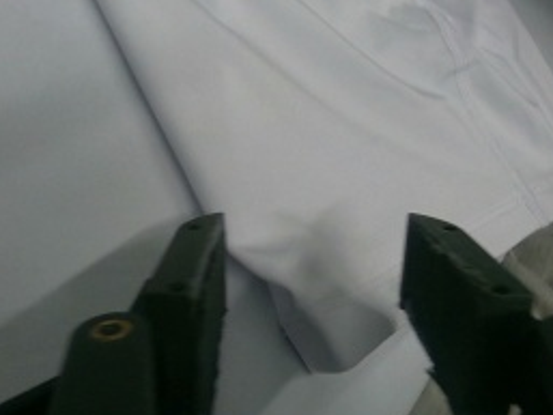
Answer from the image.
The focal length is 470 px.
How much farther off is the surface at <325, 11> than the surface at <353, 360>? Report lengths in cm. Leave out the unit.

5.0

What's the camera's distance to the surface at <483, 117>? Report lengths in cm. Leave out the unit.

18.7

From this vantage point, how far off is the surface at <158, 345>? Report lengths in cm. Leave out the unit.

6.8

